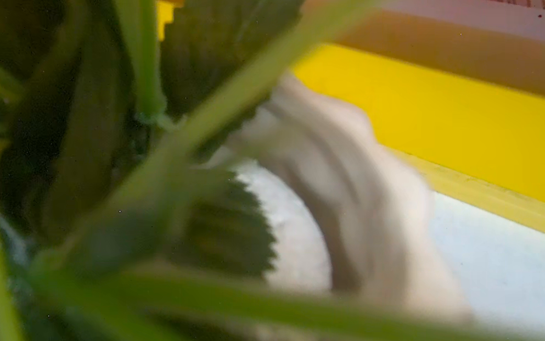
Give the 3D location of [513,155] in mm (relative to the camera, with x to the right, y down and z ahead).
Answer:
(105, -6, 216)

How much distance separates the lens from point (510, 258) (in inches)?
6.94

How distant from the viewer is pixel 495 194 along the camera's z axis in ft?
0.640

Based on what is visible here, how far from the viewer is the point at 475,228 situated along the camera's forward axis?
7.27 inches

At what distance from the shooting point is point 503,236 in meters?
0.185

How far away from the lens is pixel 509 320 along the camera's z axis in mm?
154

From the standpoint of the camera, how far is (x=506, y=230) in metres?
0.188

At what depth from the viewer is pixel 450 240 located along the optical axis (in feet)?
0.578

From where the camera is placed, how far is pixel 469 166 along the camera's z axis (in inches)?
8.16

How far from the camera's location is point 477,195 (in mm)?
194
